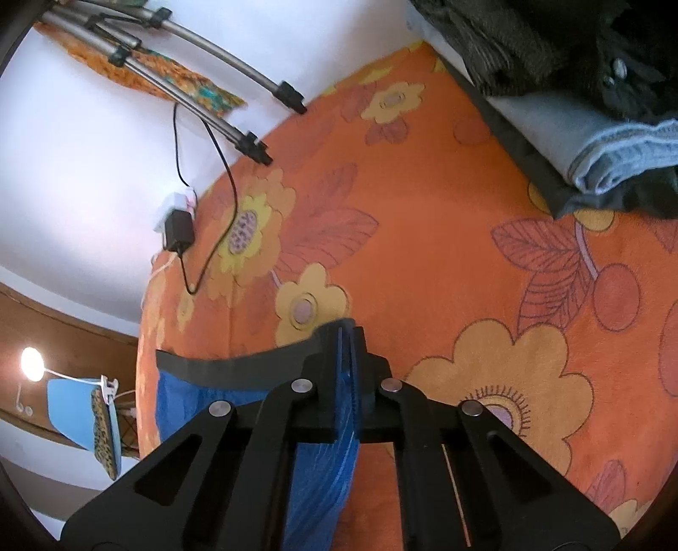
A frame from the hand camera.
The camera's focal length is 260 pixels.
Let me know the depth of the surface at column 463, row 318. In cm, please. 11.6 centimetres
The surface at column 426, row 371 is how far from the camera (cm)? 11.8 centimetres
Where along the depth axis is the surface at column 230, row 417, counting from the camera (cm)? 6.0 centimetres
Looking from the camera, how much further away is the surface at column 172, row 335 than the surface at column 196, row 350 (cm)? 7.0 centimetres
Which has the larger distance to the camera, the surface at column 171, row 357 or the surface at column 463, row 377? the surface at column 171, row 357
